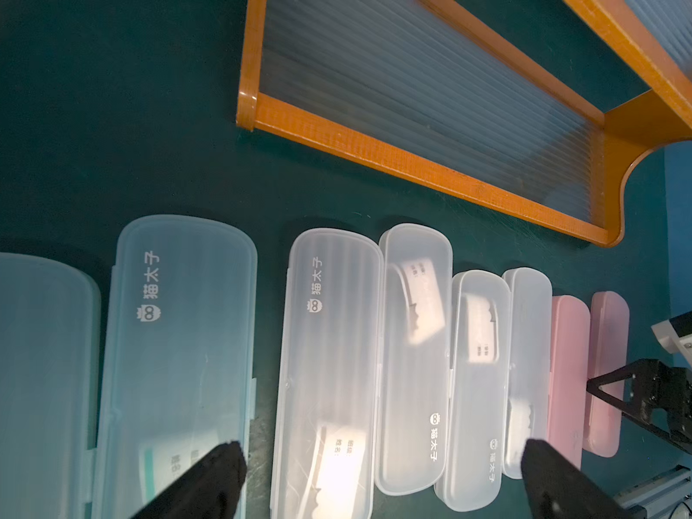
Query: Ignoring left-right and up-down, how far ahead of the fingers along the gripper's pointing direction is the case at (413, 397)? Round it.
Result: 0.12 metres.
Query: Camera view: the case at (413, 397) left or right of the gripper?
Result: Right, no doubt.
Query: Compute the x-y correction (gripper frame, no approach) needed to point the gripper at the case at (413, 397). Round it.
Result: Shift 0.02 metres right and 0.11 metres down.
